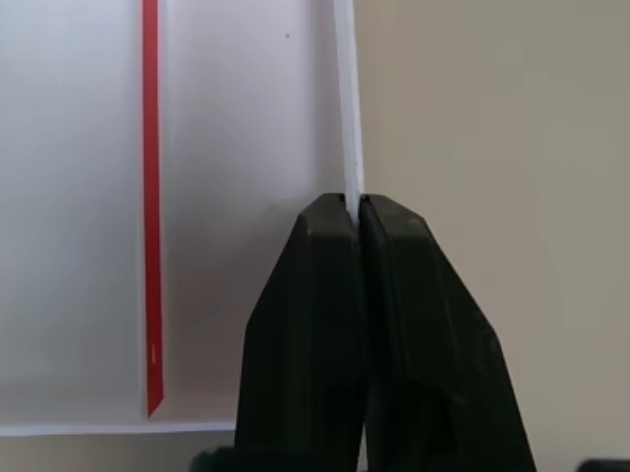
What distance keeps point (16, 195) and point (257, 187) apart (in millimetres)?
49

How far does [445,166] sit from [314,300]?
0.203ft

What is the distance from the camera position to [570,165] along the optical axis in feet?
0.464

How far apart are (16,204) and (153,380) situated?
0.045 meters

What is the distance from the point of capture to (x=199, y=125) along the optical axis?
13.7 cm

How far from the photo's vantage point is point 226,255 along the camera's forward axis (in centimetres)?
13.3

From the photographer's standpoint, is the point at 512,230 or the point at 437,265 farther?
the point at 512,230

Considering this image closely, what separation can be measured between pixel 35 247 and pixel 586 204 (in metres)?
0.112

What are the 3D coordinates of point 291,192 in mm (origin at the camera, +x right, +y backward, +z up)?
(-5, -135, 9)

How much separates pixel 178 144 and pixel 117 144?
0.012m

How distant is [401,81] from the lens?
0.140 m

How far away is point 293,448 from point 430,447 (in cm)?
1.9

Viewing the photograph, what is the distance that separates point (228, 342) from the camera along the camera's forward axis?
0.130 m

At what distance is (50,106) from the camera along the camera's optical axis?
0.137 meters

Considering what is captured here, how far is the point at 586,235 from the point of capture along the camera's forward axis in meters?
0.139

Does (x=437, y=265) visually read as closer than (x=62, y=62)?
Yes

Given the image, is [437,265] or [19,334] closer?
[437,265]

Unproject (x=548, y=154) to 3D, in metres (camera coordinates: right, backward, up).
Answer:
(0.049, -0.141, 0.017)

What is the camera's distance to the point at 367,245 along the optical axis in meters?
0.104

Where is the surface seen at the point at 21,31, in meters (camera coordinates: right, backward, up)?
(-0.062, -0.139, 0.043)

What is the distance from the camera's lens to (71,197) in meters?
0.135
